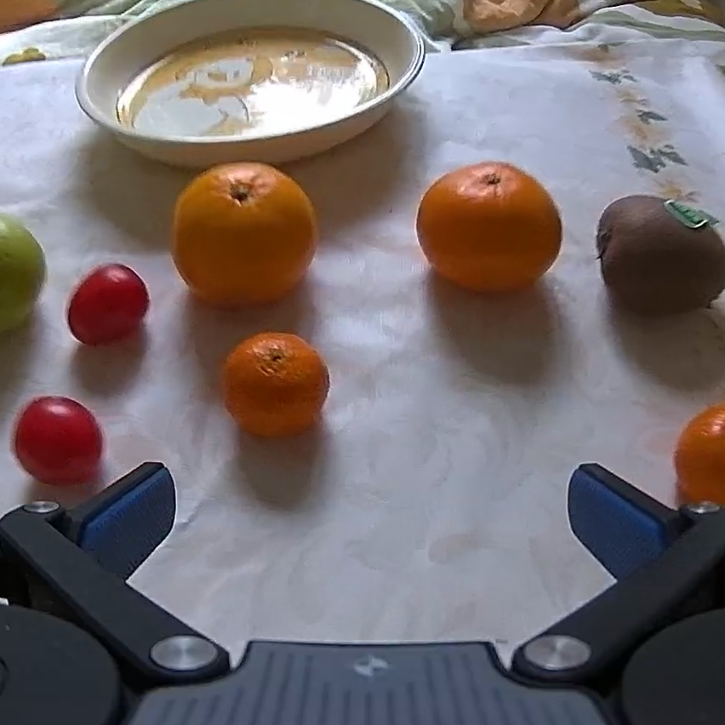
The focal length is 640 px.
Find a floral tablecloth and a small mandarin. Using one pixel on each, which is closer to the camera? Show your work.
Floral tablecloth: pixel (444, 391), depth ≈ 22.5 cm
Small mandarin: pixel (276, 382), depth ≈ 19.7 cm
Depths: 19.7 < 22.5
Closer to the camera: small mandarin
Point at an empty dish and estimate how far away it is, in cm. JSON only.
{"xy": [253, 73], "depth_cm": 35.8}
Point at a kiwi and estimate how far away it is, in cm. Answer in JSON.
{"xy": [663, 255], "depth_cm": 22.8}
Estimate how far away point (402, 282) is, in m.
0.259
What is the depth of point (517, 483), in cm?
20.2
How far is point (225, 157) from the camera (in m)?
0.278
